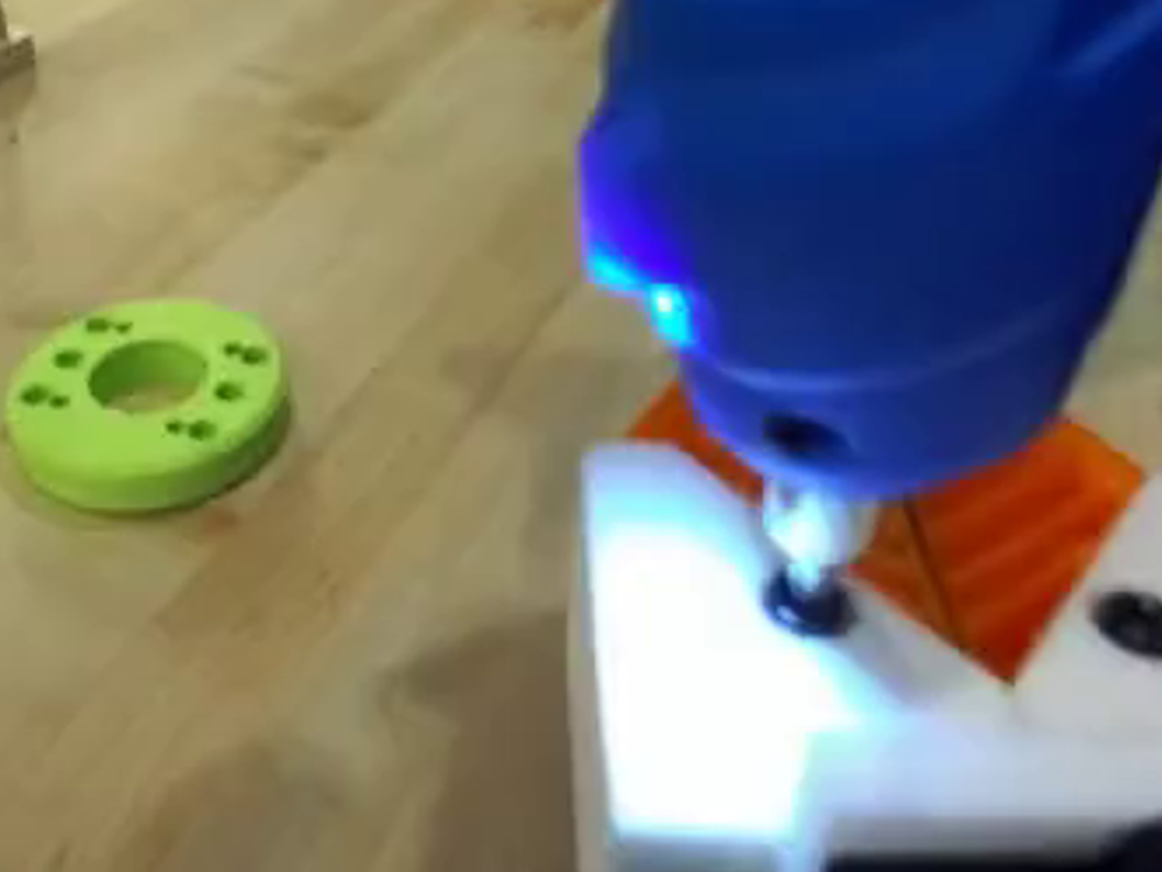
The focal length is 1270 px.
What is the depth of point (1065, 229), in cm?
8.7
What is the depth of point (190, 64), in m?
0.644
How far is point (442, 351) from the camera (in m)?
0.462
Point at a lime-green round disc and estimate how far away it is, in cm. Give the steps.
Location: (145, 404)
Edges: (9, 418), (284, 393)
Apparent size = √((284 - 9)² + (418 - 393)²) = 276 px
Physical size ≈ 8.4 cm
Depth = focal length × physical size / apparent size = 1270 × 8.4 / 276 = 38.7 cm
